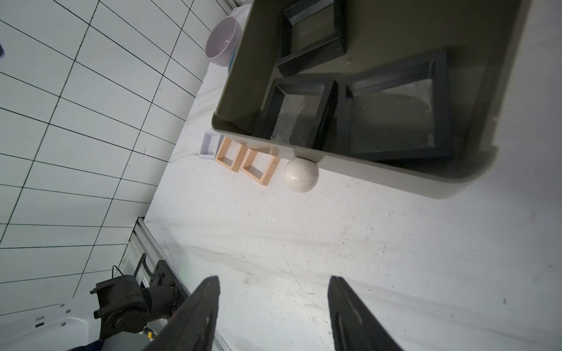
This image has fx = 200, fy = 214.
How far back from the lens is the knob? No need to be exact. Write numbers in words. Fifteen centimetres
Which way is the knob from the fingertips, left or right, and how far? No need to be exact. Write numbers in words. Right by two centimetres
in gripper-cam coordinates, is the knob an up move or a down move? Up
